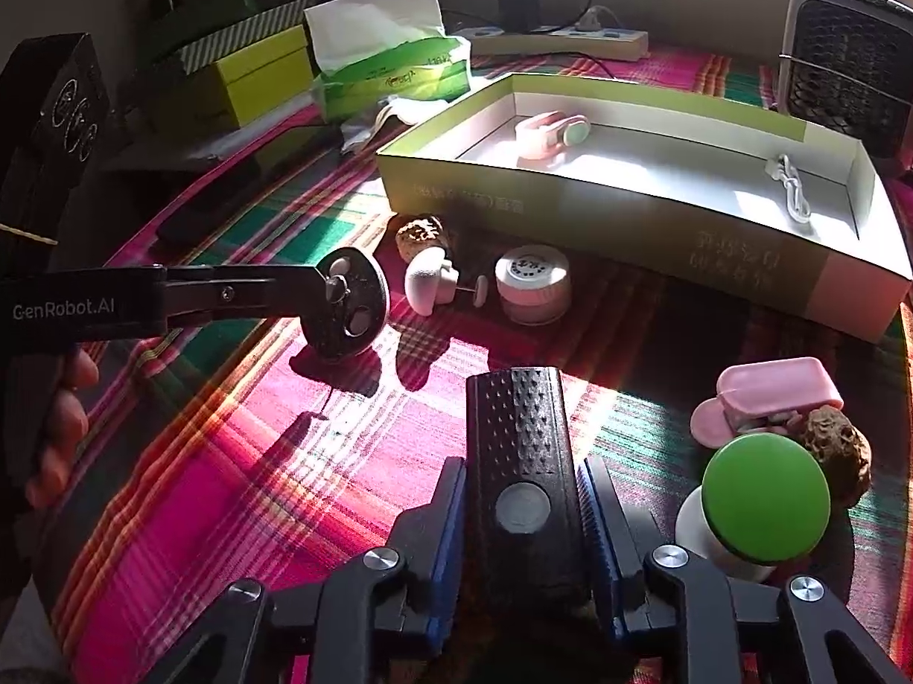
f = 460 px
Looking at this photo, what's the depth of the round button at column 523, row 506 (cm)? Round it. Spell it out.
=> ten centimetres
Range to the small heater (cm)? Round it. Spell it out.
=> nineteen centimetres
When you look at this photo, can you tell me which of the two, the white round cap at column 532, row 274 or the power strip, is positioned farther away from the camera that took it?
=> the power strip
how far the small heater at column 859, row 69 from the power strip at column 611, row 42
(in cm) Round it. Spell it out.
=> twenty-nine centimetres
